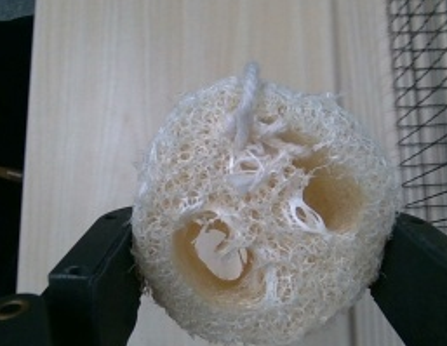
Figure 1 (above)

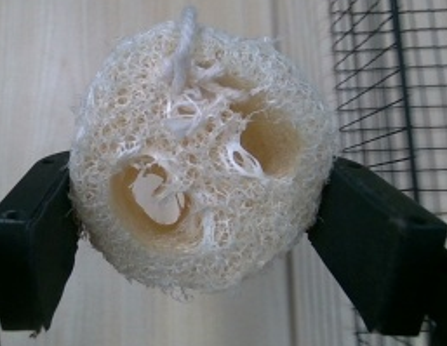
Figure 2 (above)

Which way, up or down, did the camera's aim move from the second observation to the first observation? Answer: up
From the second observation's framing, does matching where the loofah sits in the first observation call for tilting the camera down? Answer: no
